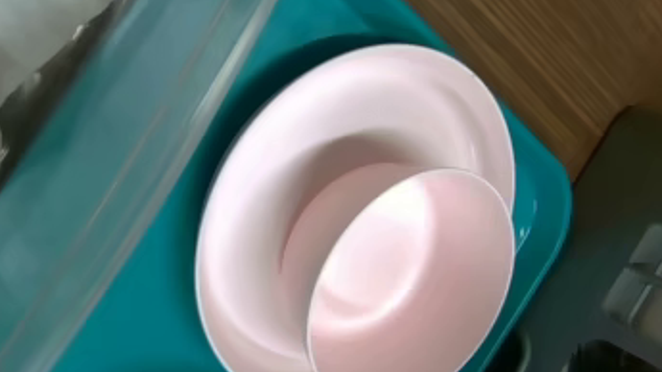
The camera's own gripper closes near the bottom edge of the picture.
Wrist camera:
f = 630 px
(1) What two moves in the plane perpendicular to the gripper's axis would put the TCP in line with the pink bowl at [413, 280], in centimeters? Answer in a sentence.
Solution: The alignment correction needed for the pink bowl at [413, 280] in the gripper's frame is 7.8 centimeters to the right and 14.7 centimeters down.
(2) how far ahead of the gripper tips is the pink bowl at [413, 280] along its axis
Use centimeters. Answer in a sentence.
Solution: Counting only the direction the gripper points, the pink bowl at [413, 280] is ahead of the jaw tips by 20.6 centimeters.
